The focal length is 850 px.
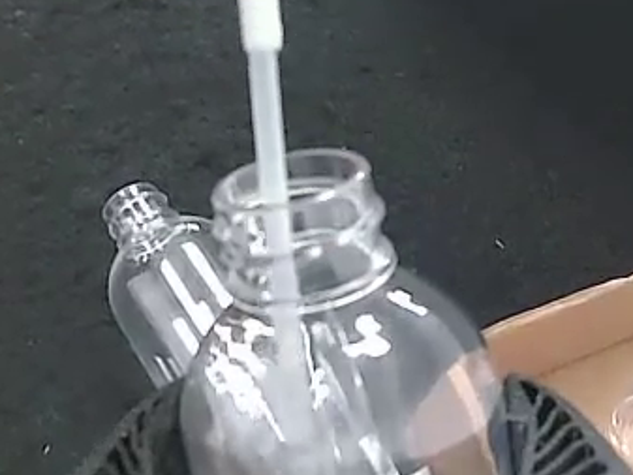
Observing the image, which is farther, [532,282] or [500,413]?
[532,282]

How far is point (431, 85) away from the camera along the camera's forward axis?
33.6cm

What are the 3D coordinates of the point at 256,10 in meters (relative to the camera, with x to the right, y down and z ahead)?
(-0.007, -0.026, 0.101)

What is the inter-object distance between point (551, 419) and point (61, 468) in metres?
0.152

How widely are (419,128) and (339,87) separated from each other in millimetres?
34

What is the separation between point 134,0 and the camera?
33.5cm

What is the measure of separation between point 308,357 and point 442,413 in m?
0.021

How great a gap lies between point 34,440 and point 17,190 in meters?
0.084

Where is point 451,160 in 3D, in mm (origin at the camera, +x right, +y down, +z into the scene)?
(50, -29, 316)

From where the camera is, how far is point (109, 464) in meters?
0.117

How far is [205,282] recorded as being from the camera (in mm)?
227

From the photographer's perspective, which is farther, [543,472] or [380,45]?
[380,45]

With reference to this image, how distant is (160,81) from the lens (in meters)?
0.314

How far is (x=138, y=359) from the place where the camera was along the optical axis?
0.818ft

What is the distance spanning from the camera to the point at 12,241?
0.873 feet

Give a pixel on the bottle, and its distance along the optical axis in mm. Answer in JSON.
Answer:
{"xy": [339, 400], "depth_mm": 119}

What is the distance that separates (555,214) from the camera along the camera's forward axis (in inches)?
12.16

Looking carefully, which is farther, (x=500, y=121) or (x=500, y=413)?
(x=500, y=121)
